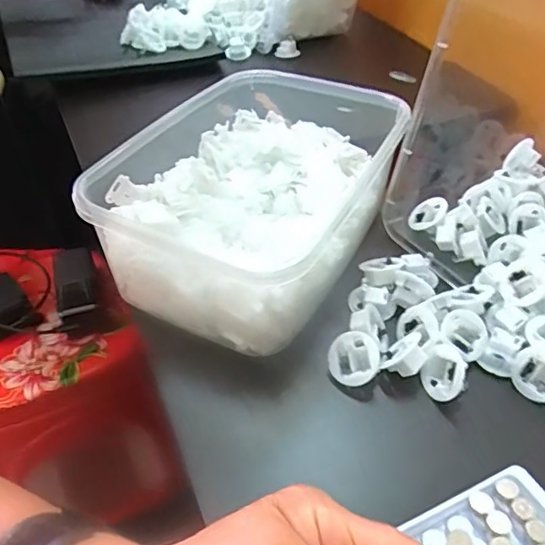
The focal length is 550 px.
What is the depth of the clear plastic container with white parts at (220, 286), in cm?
41.6
